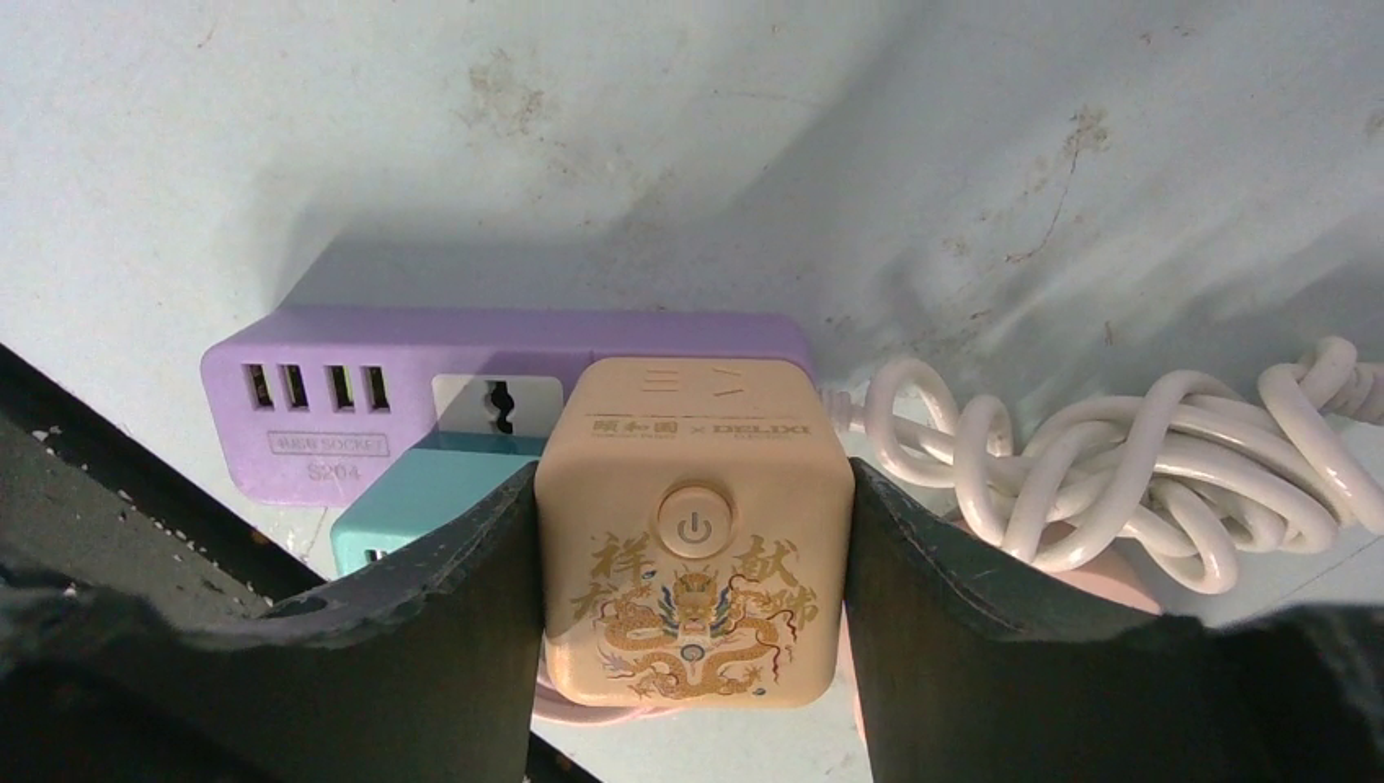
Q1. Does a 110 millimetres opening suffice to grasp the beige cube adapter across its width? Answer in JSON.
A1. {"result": true}

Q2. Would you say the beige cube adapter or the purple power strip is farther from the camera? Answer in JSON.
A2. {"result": "purple power strip"}

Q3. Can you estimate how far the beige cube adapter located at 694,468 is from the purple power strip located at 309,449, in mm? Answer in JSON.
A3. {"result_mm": 124}

